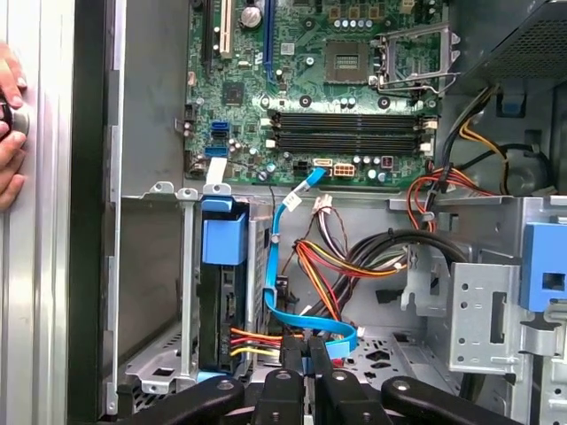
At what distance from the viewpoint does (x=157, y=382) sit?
0.697 ft

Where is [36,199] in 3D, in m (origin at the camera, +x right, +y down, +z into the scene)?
(-0.276, -0.020, 0.387)

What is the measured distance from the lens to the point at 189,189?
208mm

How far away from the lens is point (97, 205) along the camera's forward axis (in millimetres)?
197

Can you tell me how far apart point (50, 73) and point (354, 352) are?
0.430m

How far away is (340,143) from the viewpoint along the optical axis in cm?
32.9

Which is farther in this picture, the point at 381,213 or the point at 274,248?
the point at 381,213

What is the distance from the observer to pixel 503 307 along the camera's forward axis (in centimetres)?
18.8

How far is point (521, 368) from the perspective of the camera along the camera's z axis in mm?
188

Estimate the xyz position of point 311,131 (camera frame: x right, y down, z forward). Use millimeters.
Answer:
(26, -82, 334)

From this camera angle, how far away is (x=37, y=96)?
38.3 centimetres

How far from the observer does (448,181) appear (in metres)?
0.289

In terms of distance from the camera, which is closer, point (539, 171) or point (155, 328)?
point (155, 328)

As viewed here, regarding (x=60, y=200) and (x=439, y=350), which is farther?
(x=60, y=200)

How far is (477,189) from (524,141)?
0.096m

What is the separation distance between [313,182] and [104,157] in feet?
0.518

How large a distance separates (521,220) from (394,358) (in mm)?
169
